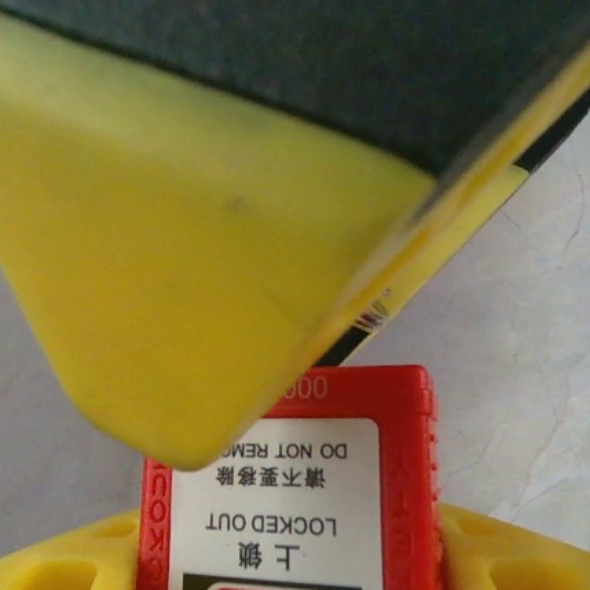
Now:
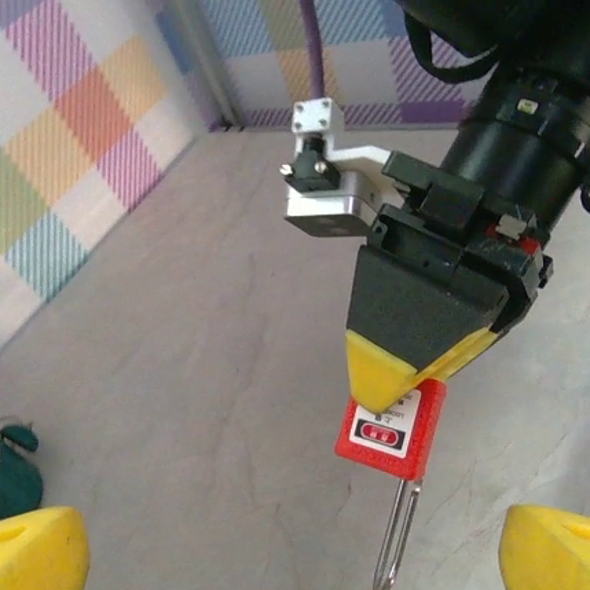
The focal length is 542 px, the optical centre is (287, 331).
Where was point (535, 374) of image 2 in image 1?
[511, 345]
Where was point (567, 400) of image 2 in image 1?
[554, 376]
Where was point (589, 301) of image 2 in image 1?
[565, 240]
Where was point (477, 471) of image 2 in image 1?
[454, 485]
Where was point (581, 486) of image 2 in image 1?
[586, 492]
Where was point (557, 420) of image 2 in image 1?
[546, 404]
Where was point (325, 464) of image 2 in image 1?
hidden
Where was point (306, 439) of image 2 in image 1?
hidden
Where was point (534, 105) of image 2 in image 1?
out of view
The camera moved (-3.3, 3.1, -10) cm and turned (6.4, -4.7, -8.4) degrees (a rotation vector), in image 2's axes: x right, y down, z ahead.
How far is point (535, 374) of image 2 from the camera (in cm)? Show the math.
Match in image 1: (511, 345)
Lens distortion: small
Without the rotation = (511, 345) rotated by (-6.4, 4.7, 8.4) degrees = (559, 445)
Shift in y = 445 - 374 = 71 px
Pixels from centre = 445 - 331 = 114 px
Depth = (focal length * move down - pixels from centre * move ahead) / shift = (542 * 3.1 - 114 * (-10)) / 71 = (1680.2 - (-1140)) / 71 = 2820.2 / 71 = 39.7 cm
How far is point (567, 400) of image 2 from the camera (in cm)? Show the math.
Match in image 1: (554, 376)
Lens distortion: small
Without the rotation = (554, 376) rotated by (-6.4, 4.7, 8.4) degrees = (603, 486)
Shift in y = 486 - 400 = 86 px
Pixels from centre = 486 - 331 = 155 px
Depth = (focal length * move down - pixels from centre * move ahead) / shift = (542 * 3.1 - 155 * (-10)) / 86 = (1680.2 - (-1550)) / 86 = 3230.2 / 86 = 37.6 cm
